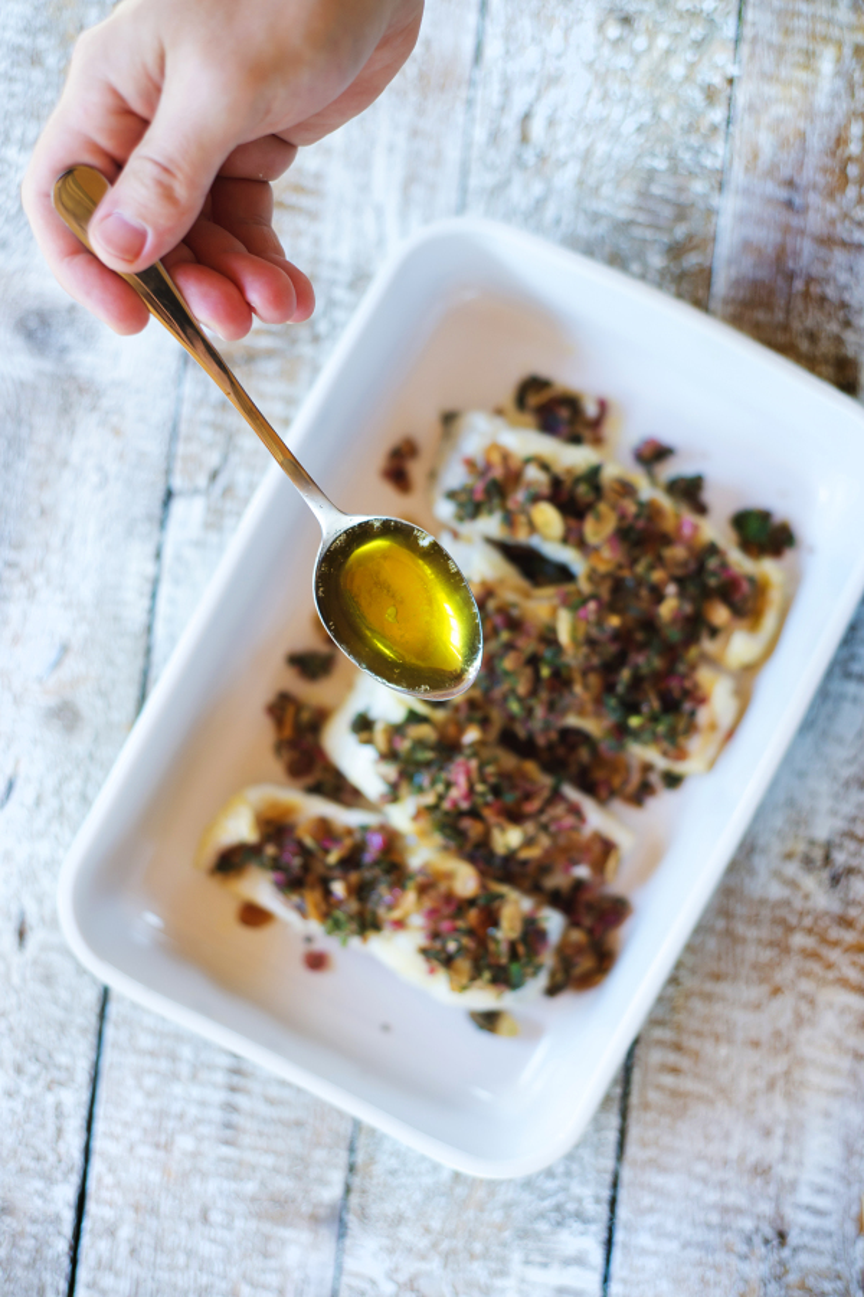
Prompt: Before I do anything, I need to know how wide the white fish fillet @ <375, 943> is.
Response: 0.043 m

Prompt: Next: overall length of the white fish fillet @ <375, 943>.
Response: 0.120 m

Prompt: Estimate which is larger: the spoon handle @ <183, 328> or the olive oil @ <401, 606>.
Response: the spoon handle

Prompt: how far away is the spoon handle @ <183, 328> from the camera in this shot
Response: 0.289 m

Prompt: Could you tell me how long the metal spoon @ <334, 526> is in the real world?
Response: 0.175 m

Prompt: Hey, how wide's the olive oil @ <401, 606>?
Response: 0.037 m

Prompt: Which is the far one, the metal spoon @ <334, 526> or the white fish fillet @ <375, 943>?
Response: the white fish fillet

